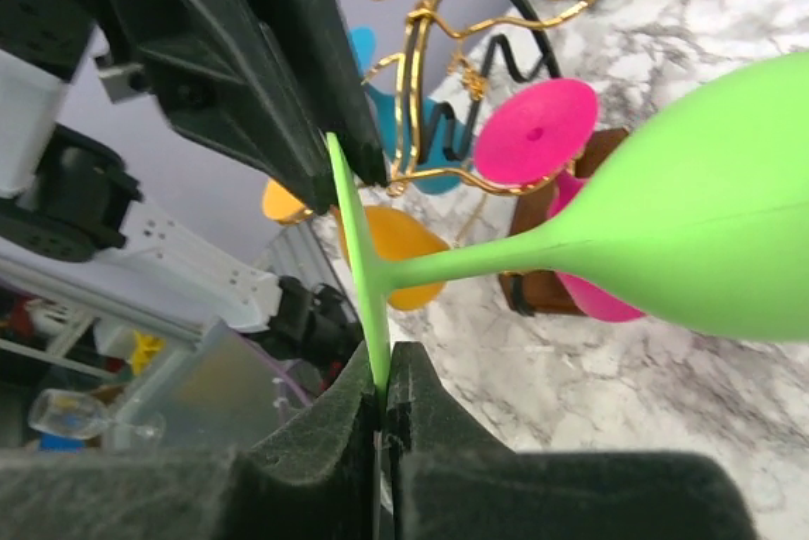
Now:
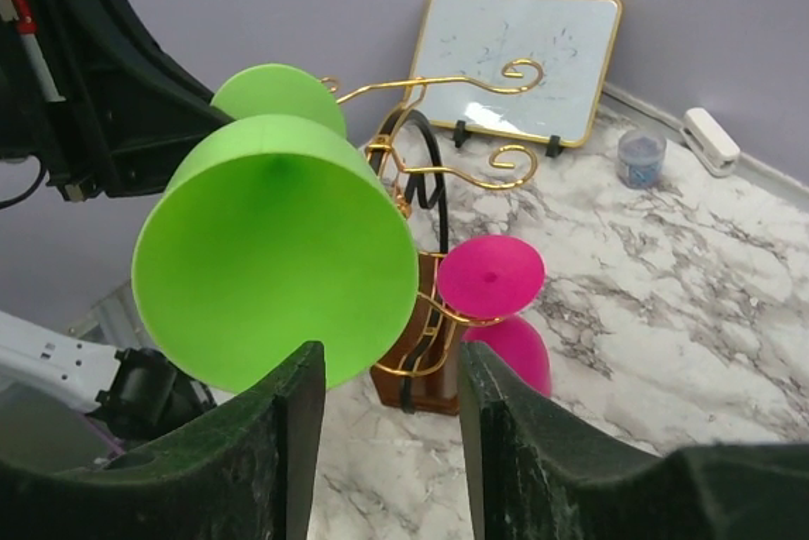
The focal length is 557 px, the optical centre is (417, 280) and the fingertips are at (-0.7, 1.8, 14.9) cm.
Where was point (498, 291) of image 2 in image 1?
[543, 147]
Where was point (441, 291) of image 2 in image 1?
[479, 166]
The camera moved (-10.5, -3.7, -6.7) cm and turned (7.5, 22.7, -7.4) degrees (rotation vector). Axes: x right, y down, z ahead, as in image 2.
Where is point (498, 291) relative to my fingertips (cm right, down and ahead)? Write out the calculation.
Match in image 1: (543, 147)
Lens distortion: small
With the camera's turn undone = (543, 147) rotated by (-7.5, -22.7, 7.4) degrees = (330, 227)
Shift in x = 330 − 498 = -168 px
Pixels from centre = 330 − 417 = -87 px
Depth = (focal length × move right − pixels from centre × move ahead) / shift = (557 × (-10.5) − (-87) × (-6.7)) / (-168) = (-5848.5 − 582.9) / (-168) = -6431.4 / (-168) = 38.3 cm
Right of the camera = (x − centre x) × depth / focal length = (498 − 417) × 38.3 / 557 = 5.6 cm
Down from the camera = (y − centre y) × depth / focal length = (291 − 280) × 38.3 / 557 = 0.8 cm
Offset = (right, down, depth) − fingertips = (5.6, 0.8, 38.3) − (-0.7, 1.8, 14.9) = (6.3, -1.0, 23.4) cm
Would the fingertips close on that exact spot? no
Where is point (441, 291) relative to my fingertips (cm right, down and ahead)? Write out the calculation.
Match in image 1: (479, 166)
Lens distortion: small
With the camera's turn undone = (479, 166) rotated by (-7.5, -22.7, 7.4) degrees = (265, 233)
Shift in x = 265 − 441 = -176 px
Pixels from centre = 265 − 417 = -152 px
Depth = (focal length × move right − pixels from centre × move ahead) / shift = (557 × (-10.5) − (-152) × (-6.7)) / (-176) = (-5848.5 − 1018.4) / (-176) = -6866.9 / (-176) = 39.0 cm
Right of the camera = (x − centre x) × depth / focal length = (441 − 417) × 39.0 / 557 = 1.7 cm
Down from the camera = (y − centre y) × depth / focal length = (291 − 280) × 39.0 / 557 = 0.8 cm
Offset = (right, down, depth) − fingertips = (1.7, 0.8, 39.0) − (-0.7, 1.8, 14.9) = (2.4, -1.0, 24.1) cm
Would the fingertips close on that exact spot? no
